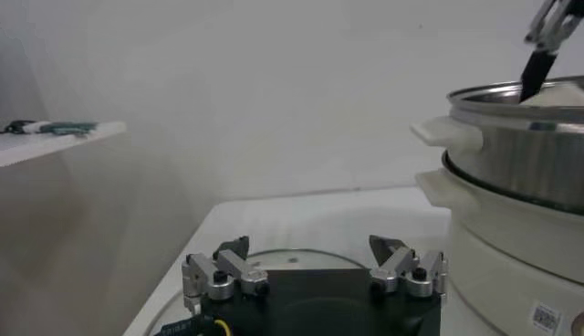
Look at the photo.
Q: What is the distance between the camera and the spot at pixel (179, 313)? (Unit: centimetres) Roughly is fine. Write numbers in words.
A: thirty-six centimetres
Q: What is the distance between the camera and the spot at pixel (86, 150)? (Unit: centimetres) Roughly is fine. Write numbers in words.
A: sixty-six centimetres
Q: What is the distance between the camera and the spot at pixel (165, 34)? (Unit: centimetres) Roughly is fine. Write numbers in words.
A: fifty-eight centimetres
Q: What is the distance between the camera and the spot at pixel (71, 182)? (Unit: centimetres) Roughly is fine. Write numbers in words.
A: sixty-eight centimetres
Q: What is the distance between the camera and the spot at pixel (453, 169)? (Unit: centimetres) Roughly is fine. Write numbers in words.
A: thirty centimetres
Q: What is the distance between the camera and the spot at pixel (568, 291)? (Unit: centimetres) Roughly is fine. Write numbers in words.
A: twenty-two centimetres
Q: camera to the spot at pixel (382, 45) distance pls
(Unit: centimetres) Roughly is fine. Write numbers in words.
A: fifty-eight centimetres
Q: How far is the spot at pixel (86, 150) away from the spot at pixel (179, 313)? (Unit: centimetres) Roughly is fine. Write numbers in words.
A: forty-nine centimetres
